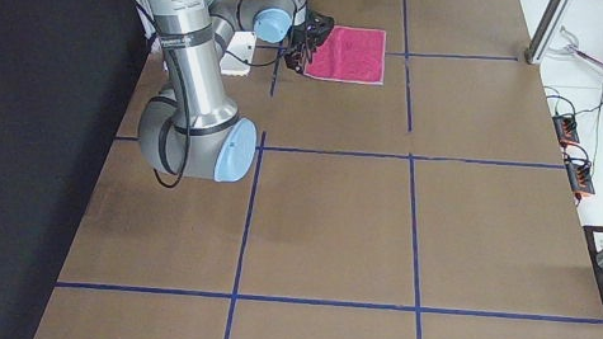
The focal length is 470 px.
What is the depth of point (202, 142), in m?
0.801
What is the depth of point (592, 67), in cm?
157.4
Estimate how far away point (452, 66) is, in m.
1.443
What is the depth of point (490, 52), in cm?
147.7
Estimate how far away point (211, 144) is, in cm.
80.5
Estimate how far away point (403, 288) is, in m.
1.032
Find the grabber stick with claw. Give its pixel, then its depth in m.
(575, 50), 1.628 m
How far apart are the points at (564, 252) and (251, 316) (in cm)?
72.5
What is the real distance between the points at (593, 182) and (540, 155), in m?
0.183
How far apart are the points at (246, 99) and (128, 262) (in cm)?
54.6
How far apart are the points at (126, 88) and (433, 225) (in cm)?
105.6
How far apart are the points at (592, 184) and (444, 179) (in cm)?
43.3
